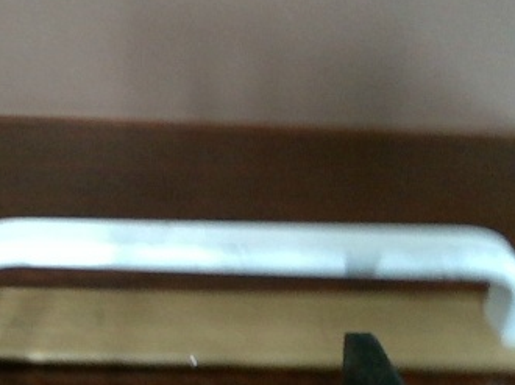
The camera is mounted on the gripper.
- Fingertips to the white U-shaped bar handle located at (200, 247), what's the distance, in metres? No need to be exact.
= 0.03
